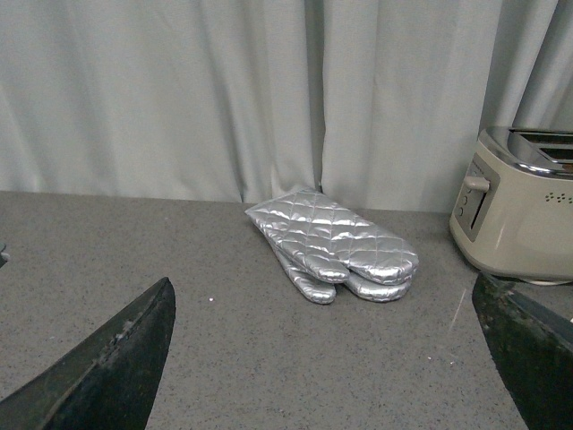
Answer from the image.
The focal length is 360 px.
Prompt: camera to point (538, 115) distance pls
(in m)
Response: Close to 0.579 meters.

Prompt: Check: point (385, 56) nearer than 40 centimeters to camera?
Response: Nope

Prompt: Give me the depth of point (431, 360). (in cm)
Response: Depth: 41.3 centimeters.

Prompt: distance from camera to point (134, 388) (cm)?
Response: Maybe 7.7 centimeters.

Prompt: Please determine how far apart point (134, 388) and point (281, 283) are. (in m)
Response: I'd say 0.443 meters.

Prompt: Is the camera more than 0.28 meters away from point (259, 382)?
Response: Yep

